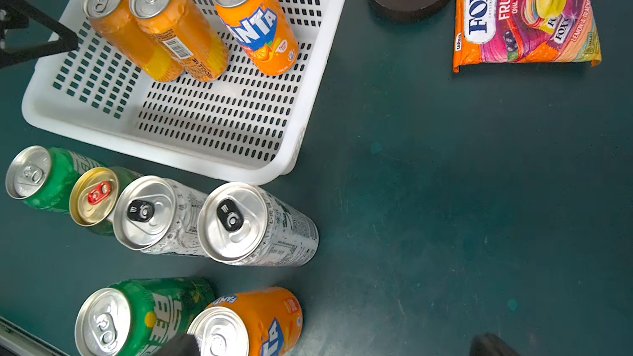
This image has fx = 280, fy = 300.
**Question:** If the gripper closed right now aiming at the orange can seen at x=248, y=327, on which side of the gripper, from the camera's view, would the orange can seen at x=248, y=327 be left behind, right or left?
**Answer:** left

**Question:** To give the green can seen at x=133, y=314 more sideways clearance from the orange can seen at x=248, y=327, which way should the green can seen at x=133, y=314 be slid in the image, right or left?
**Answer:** left

